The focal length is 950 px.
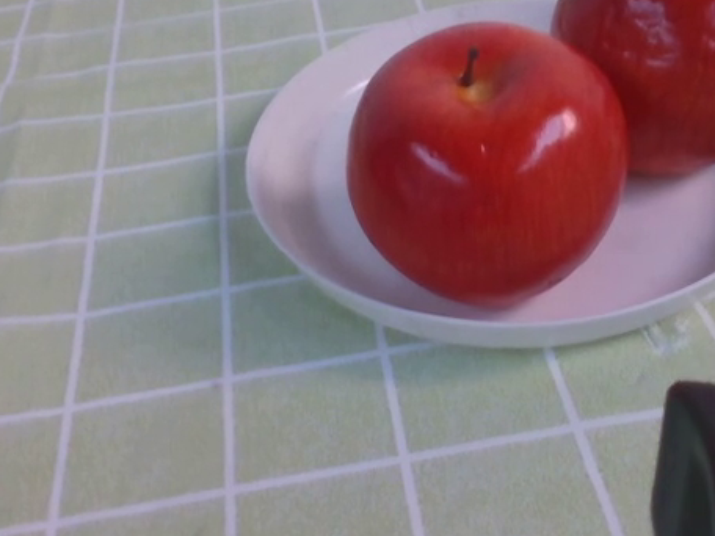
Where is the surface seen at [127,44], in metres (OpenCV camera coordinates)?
(-0.108, -0.105, 0.452)

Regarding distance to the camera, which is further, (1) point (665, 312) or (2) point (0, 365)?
(2) point (0, 365)

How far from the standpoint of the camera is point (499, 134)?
0.244m

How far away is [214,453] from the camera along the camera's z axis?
270 millimetres

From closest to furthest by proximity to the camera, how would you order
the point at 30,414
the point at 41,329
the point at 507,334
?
the point at 507,334
the point at 30,414
the point at 41,329

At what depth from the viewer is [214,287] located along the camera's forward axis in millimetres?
321

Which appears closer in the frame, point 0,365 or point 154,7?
point 0,365

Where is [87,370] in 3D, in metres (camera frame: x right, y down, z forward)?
(-0.084, 0.032, 0.300)

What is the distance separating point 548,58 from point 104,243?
0.173 m

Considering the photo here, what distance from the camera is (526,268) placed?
0.258 metres

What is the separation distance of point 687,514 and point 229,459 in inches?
7.79

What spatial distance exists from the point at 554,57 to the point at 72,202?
0.642 ft

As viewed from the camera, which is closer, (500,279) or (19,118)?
(500,279)

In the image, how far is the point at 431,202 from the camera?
25.0 cm

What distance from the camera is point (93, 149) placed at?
39.1 cm

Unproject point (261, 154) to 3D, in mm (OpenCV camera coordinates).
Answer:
(-35, -41, 344)

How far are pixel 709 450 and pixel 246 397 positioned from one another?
20.6 cm

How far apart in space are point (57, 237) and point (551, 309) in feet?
0.594

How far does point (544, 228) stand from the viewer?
0.823 feet

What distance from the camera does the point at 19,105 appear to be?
422 millimetres

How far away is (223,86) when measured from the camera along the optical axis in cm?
41.4

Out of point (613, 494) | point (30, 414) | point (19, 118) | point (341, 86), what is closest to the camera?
point (613, 494)

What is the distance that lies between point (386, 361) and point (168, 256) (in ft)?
0.311
